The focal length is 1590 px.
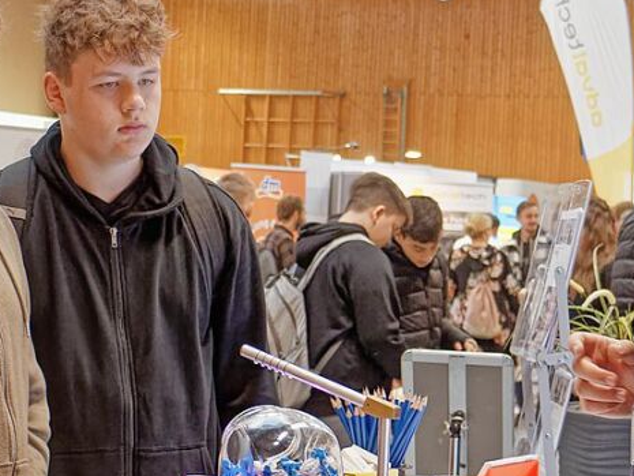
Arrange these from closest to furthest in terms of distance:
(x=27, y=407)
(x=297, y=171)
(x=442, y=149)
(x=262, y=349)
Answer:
(x=27, y=407)
(x=262, y=349)
(x=297, y=171)
(x=442, y=149)

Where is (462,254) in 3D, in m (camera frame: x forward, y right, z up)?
(10.66, 0.97, -0.11)

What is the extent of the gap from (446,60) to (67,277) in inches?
689

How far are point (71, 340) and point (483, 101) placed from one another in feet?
56.9

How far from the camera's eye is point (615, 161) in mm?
8506

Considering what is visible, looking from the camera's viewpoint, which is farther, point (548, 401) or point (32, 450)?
point (548, 401)

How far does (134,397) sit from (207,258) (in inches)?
11.7

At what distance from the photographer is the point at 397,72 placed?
20.1 metres

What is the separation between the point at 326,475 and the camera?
2.43 meters

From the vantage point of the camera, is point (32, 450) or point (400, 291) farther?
point (400, 291)

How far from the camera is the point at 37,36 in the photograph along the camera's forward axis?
2652 millimetres

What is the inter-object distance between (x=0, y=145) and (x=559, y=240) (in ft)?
10.5

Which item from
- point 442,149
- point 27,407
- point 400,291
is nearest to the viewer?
point 27,407

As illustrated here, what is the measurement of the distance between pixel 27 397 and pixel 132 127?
508mm

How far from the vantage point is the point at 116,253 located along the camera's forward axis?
263cm

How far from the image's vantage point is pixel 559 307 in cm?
467

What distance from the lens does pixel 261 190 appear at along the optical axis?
11.7 metres

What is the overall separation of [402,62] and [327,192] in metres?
8.34

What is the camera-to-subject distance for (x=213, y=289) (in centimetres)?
278

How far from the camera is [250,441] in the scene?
8.01 ft

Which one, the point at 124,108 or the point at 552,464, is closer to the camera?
the point at 124,108

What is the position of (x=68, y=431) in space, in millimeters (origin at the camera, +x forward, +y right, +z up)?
(2560, -402, -313)

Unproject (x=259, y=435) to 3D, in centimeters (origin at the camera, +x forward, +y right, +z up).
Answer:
(244, -9, -30)
